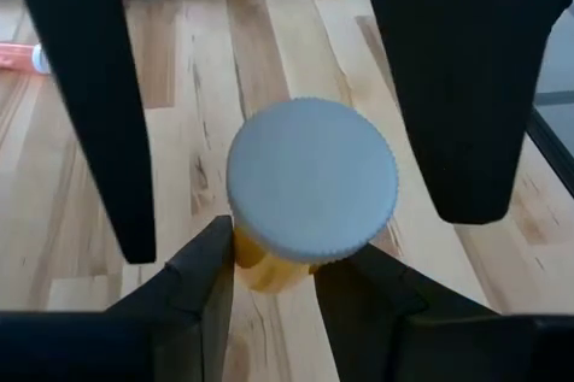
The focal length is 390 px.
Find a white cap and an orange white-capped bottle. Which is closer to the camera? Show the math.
White cap: pixel (311, 166), depth ≈ 6.5 cm
Orange white-capped bottle: pixel (9, 56), depth ≈ 35.6 cm
Compare the depths: 6.5 < 35.6
Answer: white cap
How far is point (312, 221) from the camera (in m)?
0.062
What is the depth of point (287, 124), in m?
0.068
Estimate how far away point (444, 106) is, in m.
0.063
